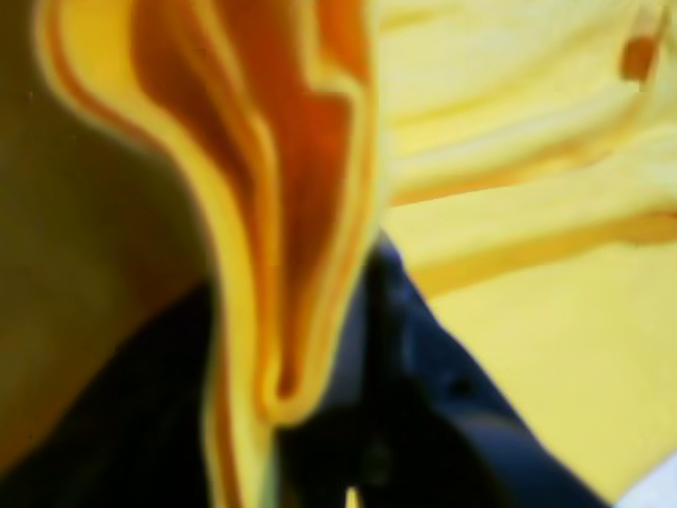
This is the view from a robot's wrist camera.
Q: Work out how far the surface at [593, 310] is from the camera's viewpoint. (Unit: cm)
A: 29.0
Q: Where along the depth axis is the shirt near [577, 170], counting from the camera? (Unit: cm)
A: 31.0
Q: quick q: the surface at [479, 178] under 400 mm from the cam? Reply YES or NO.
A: YES
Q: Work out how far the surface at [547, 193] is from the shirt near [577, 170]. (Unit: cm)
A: 2.4
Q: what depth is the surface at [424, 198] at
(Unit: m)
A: 0.263
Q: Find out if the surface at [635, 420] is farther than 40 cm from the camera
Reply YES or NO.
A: NO
